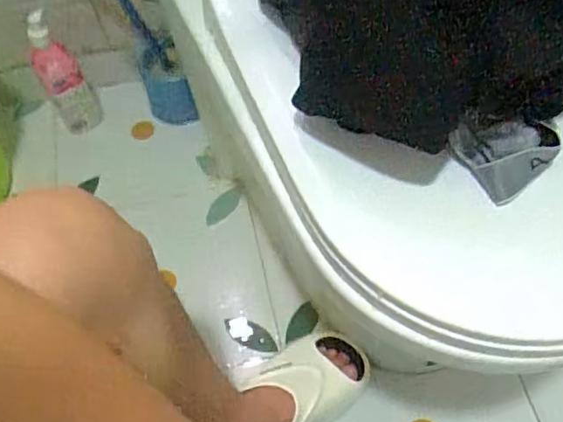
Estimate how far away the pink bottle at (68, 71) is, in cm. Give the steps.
Opposite edges: (26, 17), (92, 128)
Physical size ≈ 20.6 cm
Size in the image = √((92 − 26)² + (128 − 17)²) = 129 px
Focal length ≈ 590 px
Distance = focal length × physical size / size in the image = 590 × 20.6 / 129 = 94.2 cm
